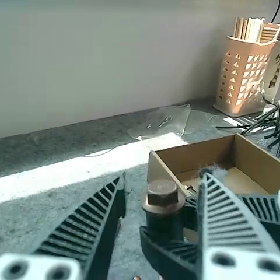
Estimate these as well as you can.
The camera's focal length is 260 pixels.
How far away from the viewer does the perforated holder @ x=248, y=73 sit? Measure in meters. 0.543 m
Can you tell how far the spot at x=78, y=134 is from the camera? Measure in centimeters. 48.0 cm
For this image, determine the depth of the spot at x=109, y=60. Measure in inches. 19.4 in
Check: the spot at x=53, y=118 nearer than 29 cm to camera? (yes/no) no
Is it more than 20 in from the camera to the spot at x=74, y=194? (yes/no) no
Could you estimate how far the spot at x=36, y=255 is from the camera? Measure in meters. 0.075 m
